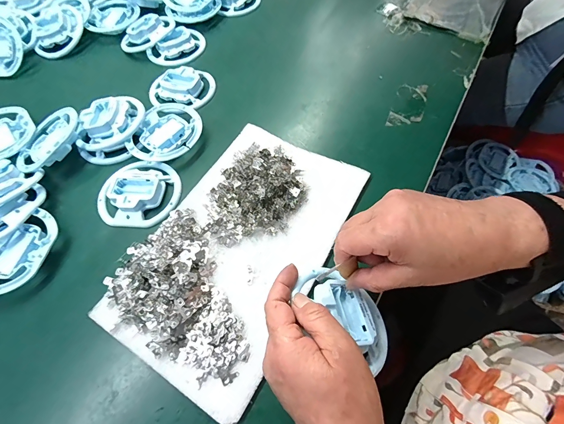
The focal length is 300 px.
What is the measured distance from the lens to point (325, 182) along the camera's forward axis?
37.1 centimetres

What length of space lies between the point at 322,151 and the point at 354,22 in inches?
14.12

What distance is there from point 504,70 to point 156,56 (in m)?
0.750

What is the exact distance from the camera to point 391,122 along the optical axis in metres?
0.439

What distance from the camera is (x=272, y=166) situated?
370 mm

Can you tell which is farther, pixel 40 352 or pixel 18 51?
pixel 18 51

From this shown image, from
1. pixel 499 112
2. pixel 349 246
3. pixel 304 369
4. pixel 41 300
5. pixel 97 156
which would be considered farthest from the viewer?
pixel 499 112

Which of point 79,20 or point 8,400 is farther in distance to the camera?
point 79,20

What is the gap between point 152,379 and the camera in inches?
11.13

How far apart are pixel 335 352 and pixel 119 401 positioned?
0.218 metres

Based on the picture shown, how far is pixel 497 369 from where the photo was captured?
0.992 feet

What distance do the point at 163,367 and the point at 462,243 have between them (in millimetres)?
282

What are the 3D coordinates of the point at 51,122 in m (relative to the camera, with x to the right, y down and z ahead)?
(-0.341, -0.132, 0.437)

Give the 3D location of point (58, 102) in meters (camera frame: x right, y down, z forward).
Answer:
(-0.368, -0.179, 0.487)

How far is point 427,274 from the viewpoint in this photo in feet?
0.741

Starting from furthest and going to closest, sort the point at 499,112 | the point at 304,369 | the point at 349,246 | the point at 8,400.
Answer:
the point at 499,112 > the point at 8,400 > the point at 349,246 > the point at 304,369

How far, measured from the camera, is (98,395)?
28.0cm

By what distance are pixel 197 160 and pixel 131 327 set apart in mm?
225

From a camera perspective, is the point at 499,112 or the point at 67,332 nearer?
the point at 67,332

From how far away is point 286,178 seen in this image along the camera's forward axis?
36.1 centimetres

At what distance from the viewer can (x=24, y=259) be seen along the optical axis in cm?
33.6

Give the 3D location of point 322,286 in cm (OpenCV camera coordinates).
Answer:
(3.7, 6.8, 27.1)

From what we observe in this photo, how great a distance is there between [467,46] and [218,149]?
0.469 metres
